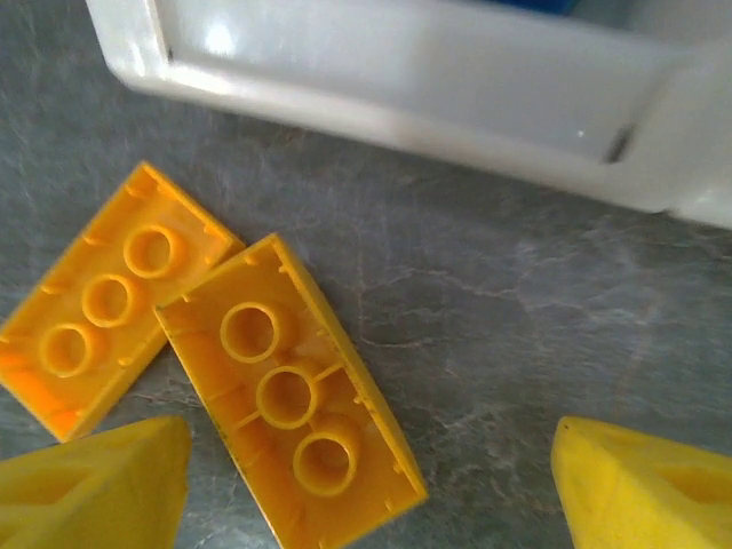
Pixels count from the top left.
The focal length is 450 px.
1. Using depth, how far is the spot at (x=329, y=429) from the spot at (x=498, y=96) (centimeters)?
~7.4 centimeters.
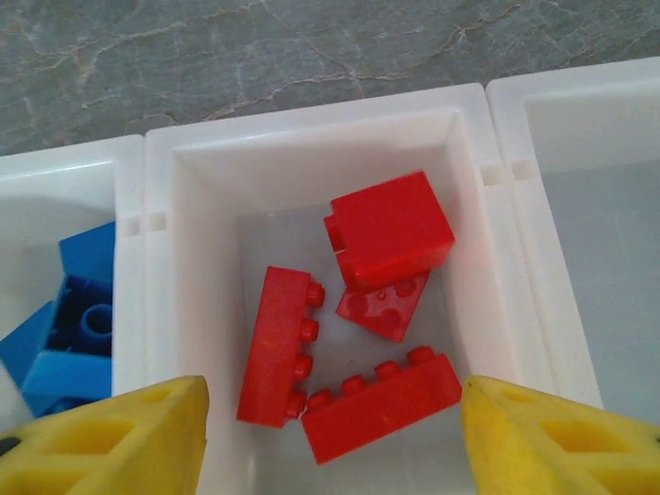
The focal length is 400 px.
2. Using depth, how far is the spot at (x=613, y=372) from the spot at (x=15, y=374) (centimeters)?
~26.6 centimeters.
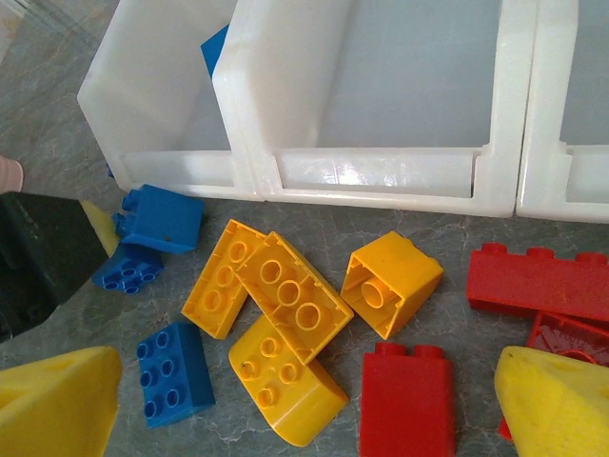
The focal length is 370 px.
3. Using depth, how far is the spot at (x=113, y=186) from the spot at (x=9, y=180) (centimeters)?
~15.1 centimeters.
